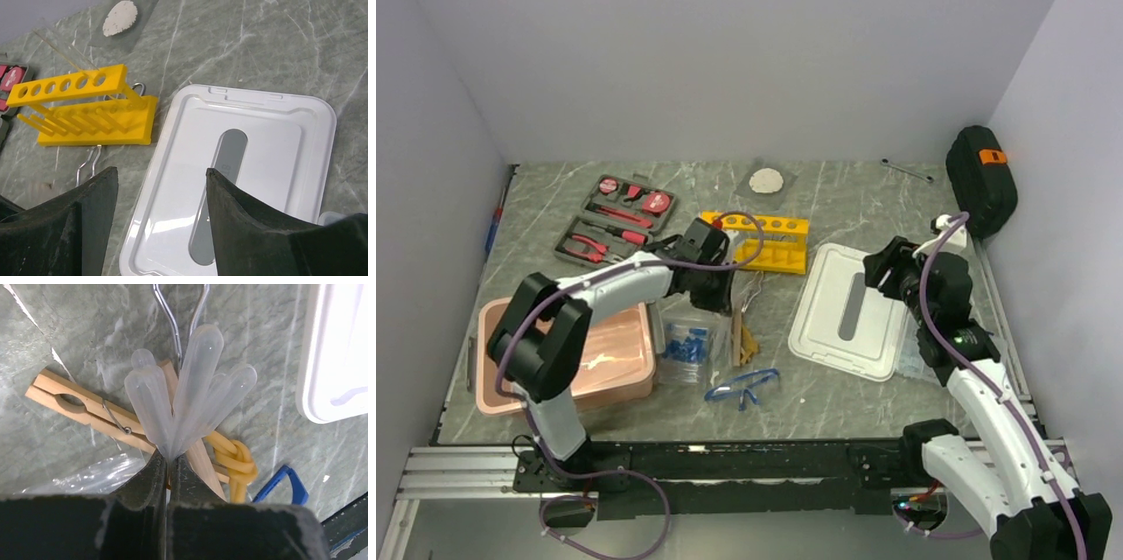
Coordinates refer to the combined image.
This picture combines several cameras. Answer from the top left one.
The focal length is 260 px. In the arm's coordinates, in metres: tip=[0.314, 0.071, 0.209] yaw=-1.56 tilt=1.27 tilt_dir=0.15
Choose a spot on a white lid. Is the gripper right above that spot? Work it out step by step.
White lid: pixel (270, 153)
Where the gripper would land: (230, 208)
Gap right in the image ≈ 0.055 m
Gap up in the image ≈ 0.060 m
Image right, in the arm's axes = (cos(yaw), sin(yaw)) = (cos(-1.56), sin(-1.56)) = (0.011, -1.000)
Image up, in the arm's axes = (-sin(yaw), cos(yaw)) = (1.000, 0.011)
Move = gap right × image right + gap up × image up = 0.055 × (0.011, -1.000) + 0.060 × (1.000, 0.011) = (0.061, -0.054) m
New position = tip + move = (0.314, 0.071) + (0.061, -0.054) = (0.375, 0.017) m
Distance to move = √(0.061² + (-0.054)²) = 0.081 m
Lined up (within 0.02 m)? 0.081 ≥ 0.02, so no
